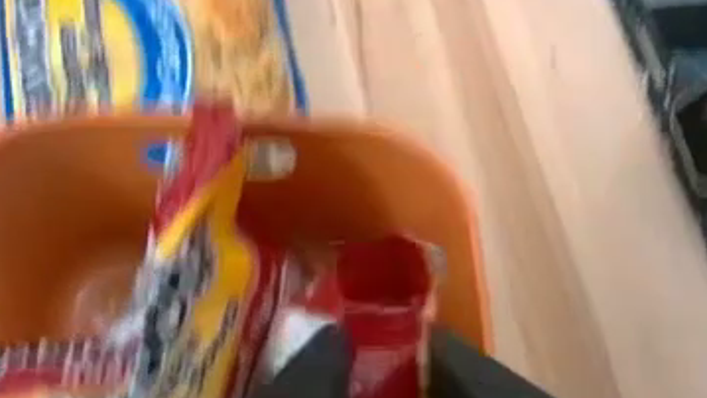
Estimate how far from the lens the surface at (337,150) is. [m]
The z-distance from the camera to the surface at (337,150) is 0.19m.
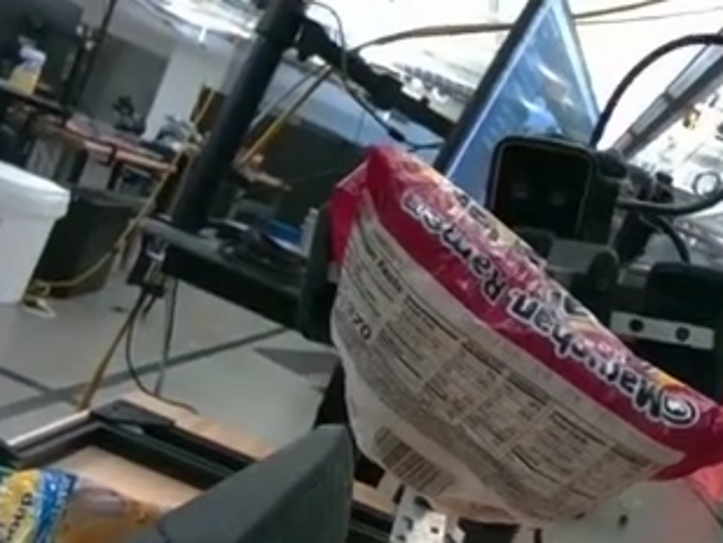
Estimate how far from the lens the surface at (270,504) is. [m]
The z-distance from the camera to the surface at (270,504) is 0.08m.
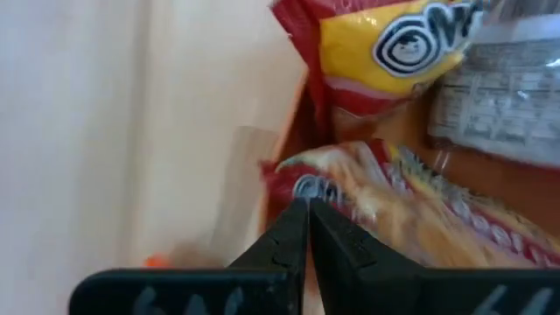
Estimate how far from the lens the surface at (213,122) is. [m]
The z-distance from the camera to the surface at (213,122) is 0.17m.
